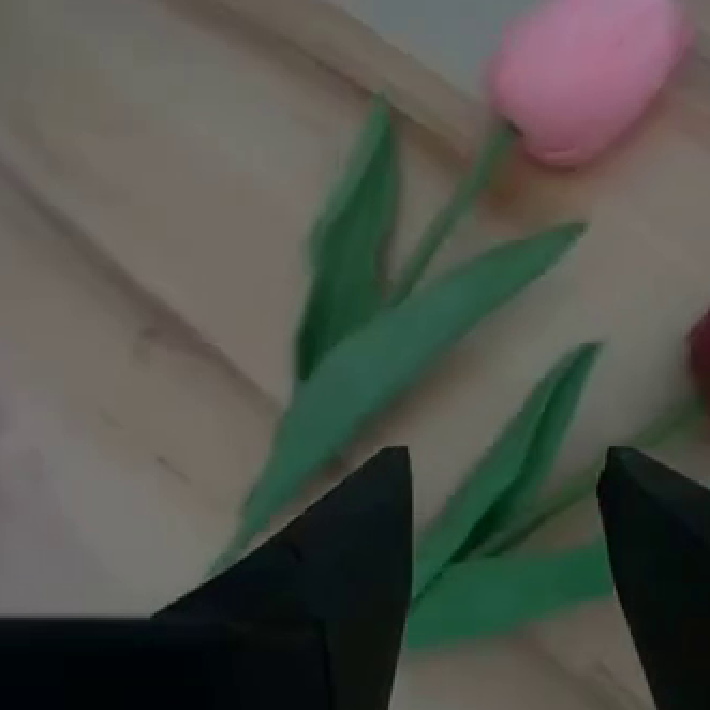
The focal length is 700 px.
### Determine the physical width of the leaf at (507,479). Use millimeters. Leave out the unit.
14

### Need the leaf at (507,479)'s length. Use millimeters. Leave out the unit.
67

